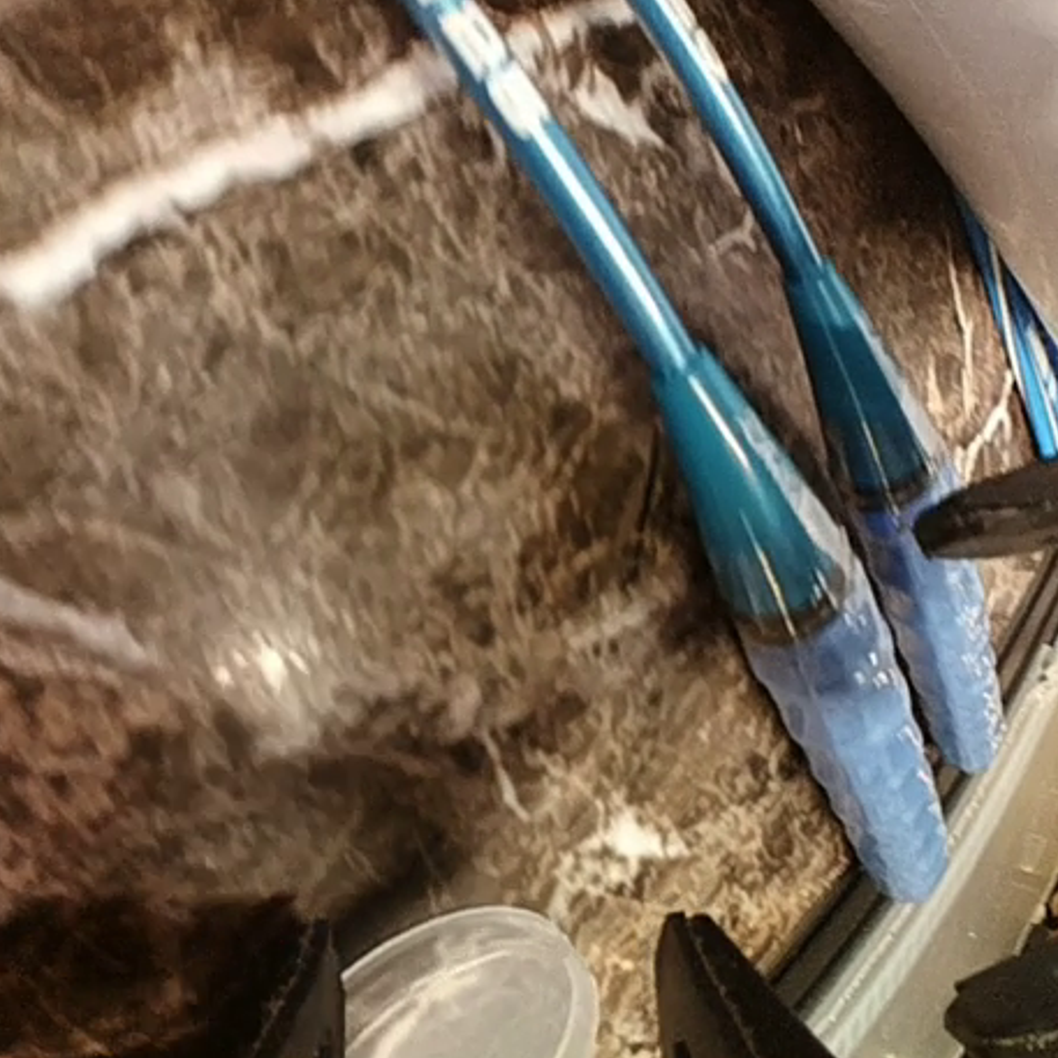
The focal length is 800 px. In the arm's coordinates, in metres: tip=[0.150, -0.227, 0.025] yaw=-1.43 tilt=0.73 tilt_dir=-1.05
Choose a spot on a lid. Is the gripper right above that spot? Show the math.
Lid: at (480, 1001)
Spot straight below the gripper: (424, 899)
Offset right in the image ≈ 0.010 m
Offset up in the image ≈ -0.026 m
Image right, in the arm's axes = (cos(yaw), sin(yaw)) = (cos(-1.43), sin(-1.43)) = (0.140, -0.990)
Image up, in the arm's axes = (-sin(yaw), cos(yaw)) = (0.990, 0.140)
Move = offset right · image right + offset up · image up = 0.010 · (0.140, -0.990) + (-0.026) · (0.990, 0.140) = (-0.024, -0.014) m
New position = tip + move = (0.150, -0.227) + (-0.024, -0.014) = (0.126, -0.241) m
Length of the move = √((-0.024)² + (-0.014)²) = 0.028 m
Lined up (within 0.02 m)? 0.028 ≥ 0.02, so no
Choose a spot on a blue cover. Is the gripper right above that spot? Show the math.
Blue cover: at (839, 693)
Spot straight below the gripper: (424, 899)
Offset right in the image ≈ 0.075 m
Offset up in the image ≈ 0.018 m
Image right, in the arm's axes = (cos(yaw), sin(yaw)) = (cos(-1.43), sin(-1.43)) = (0.140, -0.990)
Image up, in the arm's axes = (-sin(yaw), cos(yaw)) = (0.990, 0.140)
Move = offset right · image right + offset up · image up = 0.075 · (0.140, -0.990) + 0.018 · (0.990, 0.140) = (0.028, -0.072) m
New position = tip + move = (0.150, -0.227) + (0.028, -0.072) = (0.178, -0.299) m
Length of the move = √(0.028² + (-0.072)²) = 0.077 m
Lined up (within 0.02 m)? 0.077 ≥ 0.02, so no
